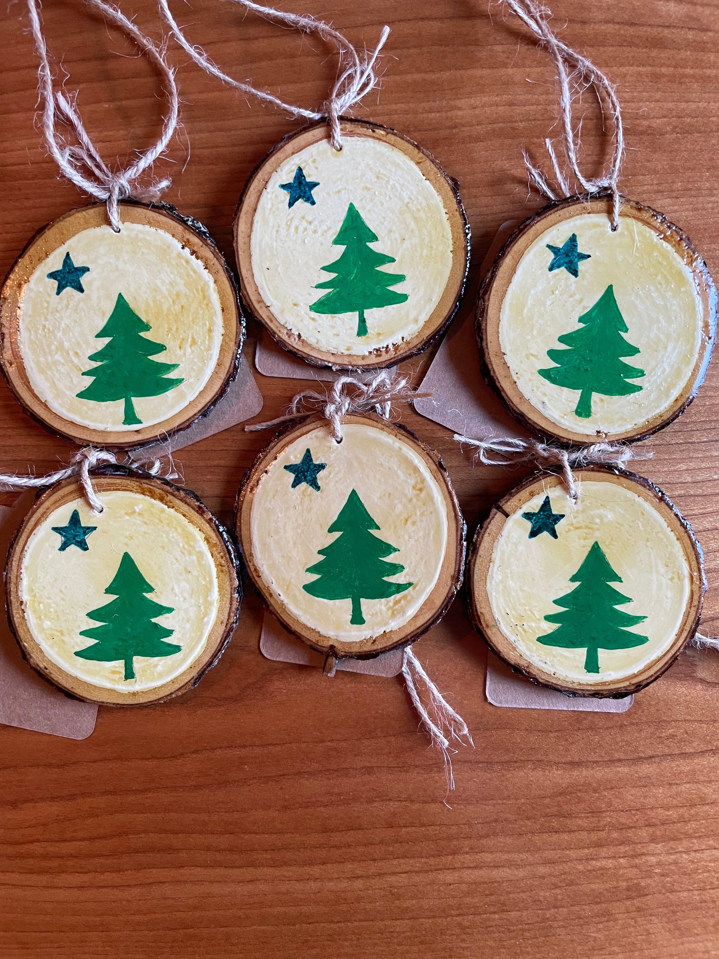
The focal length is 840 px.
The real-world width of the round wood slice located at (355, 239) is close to 66 mm.
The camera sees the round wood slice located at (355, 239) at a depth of 239 mm.
